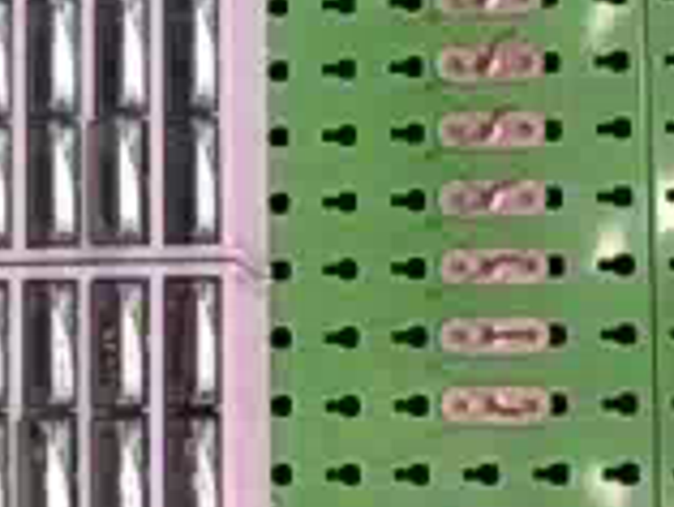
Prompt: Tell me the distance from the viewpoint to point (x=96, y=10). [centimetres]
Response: Somewhere near 55.7 cm.

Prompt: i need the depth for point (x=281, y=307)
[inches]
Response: Point (x=281, y=307) sits about 26.9 in away.

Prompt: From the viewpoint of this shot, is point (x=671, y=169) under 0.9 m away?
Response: yes

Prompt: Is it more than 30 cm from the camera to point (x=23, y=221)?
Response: yes

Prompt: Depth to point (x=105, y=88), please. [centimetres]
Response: Roughly 55.3 cm.

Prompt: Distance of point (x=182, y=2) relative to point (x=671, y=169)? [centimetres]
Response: I get 36.4 cm.

